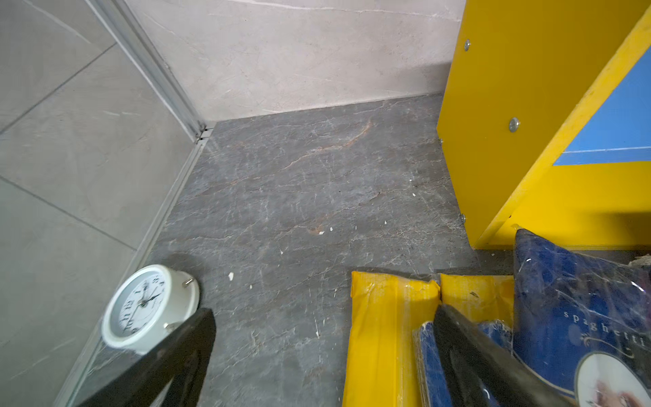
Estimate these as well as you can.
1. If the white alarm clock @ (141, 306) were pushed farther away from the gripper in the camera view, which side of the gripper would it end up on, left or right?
Left.
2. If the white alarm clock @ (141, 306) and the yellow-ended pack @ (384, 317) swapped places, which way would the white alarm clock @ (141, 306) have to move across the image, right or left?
Right.
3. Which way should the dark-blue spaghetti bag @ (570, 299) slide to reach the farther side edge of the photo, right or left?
Left.
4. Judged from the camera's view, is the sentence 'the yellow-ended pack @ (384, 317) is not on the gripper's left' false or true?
True.
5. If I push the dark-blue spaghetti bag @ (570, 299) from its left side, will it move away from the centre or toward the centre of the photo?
Away from the centre.
